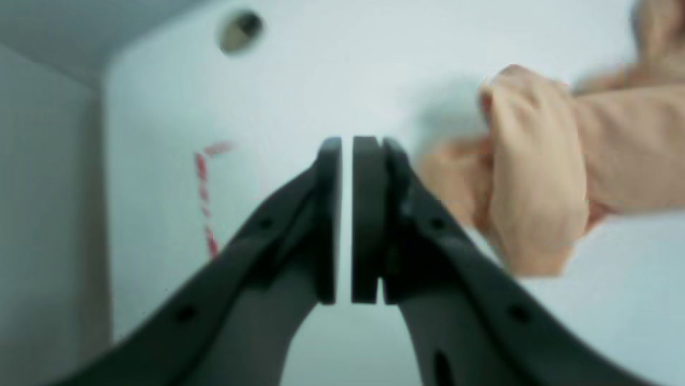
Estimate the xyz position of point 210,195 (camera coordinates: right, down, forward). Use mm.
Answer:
(-148, 2, 445)

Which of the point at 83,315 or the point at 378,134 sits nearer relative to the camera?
the point at 378,134

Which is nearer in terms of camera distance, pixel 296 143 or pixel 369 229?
pixel 369 229

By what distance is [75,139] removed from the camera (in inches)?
26.71

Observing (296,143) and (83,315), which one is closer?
(296,143)

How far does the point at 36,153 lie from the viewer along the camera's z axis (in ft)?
2.03

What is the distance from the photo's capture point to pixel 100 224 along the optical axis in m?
0.68

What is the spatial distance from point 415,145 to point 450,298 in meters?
0.30

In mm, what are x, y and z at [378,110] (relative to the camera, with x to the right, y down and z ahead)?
(37, -83, 385)

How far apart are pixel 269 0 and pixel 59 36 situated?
37.1 centimetres

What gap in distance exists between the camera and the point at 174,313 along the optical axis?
0.209ft

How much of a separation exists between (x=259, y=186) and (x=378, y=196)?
0.34 m

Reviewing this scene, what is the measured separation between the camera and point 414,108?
369 mm

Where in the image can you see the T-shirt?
(534, 176)

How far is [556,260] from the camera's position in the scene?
0.870 ft

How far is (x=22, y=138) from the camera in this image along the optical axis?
0.60m

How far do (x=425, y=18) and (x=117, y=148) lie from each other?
0.42m

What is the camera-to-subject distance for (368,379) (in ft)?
1.07
